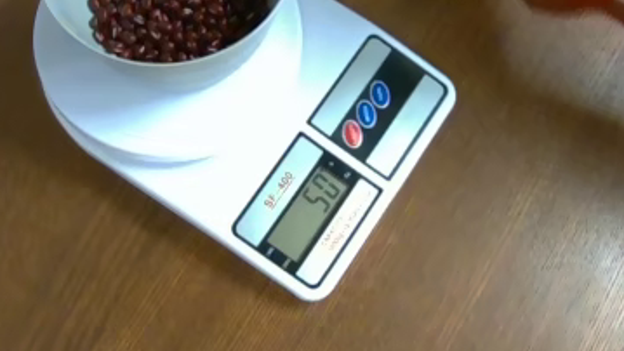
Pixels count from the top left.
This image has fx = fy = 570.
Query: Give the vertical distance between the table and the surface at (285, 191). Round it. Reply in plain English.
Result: Relative to the table, the height of the surface at (285, 191) is 0.02 m.
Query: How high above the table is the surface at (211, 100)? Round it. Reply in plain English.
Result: Measured up from the table, the surface at (211, 100) is at 0.04 m.
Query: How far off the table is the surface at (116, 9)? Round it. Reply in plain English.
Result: Measured up from the table, the surface at (116, 9) is at 0.05 m.
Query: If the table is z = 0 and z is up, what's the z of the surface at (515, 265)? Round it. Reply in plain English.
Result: Relative to the table, the height of the surface at (515, 265) is 0.00 m.
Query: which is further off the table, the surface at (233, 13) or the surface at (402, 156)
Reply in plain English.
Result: Of the surface at (233, 13) and the surface at (402, 156), the surface at (233, 13) is higher.
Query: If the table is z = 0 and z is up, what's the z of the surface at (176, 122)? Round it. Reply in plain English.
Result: Measured up from the table, the surface at (176, 122) is at 0.04 m.
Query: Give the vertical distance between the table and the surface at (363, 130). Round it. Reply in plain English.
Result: Measured up from the table, the surface at (363, 130) is at 0.02 m.
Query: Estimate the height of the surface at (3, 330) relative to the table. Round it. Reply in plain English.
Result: Relative to the table, the height of the surface at (3, 330) is 0.00 m.
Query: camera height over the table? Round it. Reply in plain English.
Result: The camera is 0.31 m above the table.
